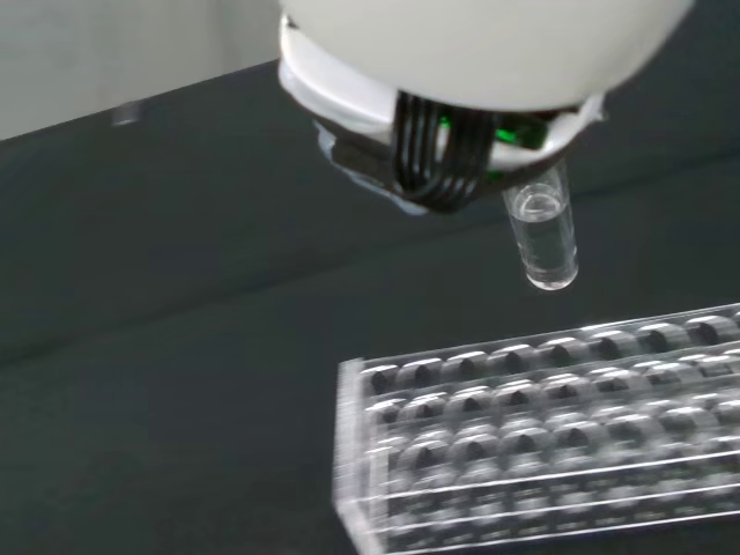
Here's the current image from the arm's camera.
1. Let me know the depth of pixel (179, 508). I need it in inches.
approximately 17.1 in
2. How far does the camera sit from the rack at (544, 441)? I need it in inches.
approximately 15.9 in
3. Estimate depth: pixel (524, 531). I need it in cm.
approximately 37.8 cm
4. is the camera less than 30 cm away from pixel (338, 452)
no
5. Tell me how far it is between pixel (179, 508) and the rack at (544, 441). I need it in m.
approximately 0.223 m
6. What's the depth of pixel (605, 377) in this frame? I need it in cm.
approximately 42.3 cm
